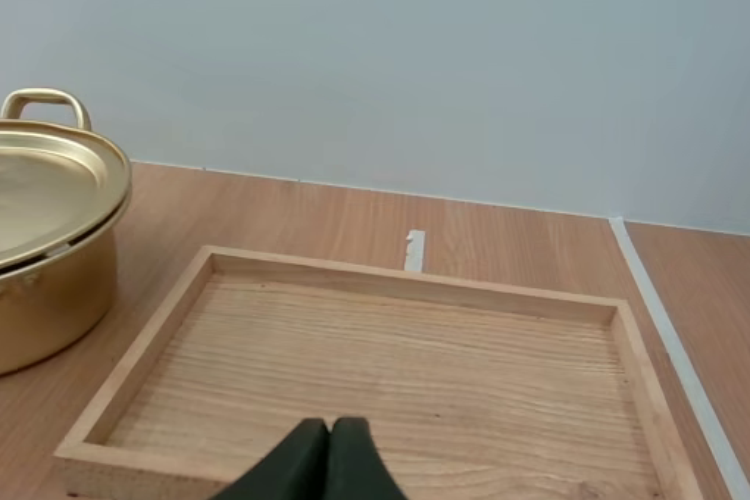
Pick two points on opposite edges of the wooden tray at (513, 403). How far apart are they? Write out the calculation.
Physical span: about 26.1 cm
Opposite edges: (115, 369), (682, 445)
Span in the image = sqrt((682 - 115)^2 + (445 - 369)^2) = 572 px
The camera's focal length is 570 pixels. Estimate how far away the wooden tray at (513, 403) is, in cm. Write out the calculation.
Depth = focal length * physical span / span in the image = 570 * 26.1 / 572 = 26.0 cm
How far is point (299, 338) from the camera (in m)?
0.311
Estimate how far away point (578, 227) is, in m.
0.463
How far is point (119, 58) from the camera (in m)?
0.433
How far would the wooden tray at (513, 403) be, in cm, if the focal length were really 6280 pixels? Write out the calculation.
Depth = focal length * physical span / span in the image = 6280 * 26.1 / 572 = 286.6 cm
